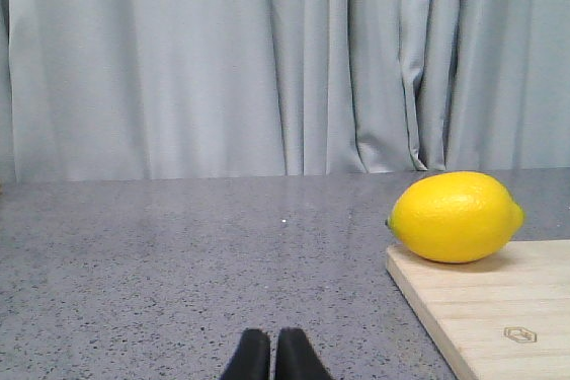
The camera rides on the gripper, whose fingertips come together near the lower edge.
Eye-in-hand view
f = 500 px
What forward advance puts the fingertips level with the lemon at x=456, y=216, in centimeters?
22.4 centimeters
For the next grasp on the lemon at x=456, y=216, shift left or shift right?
Right
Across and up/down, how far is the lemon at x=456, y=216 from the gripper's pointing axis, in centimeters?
12.8 centimeters right, 4.4 centimeters down
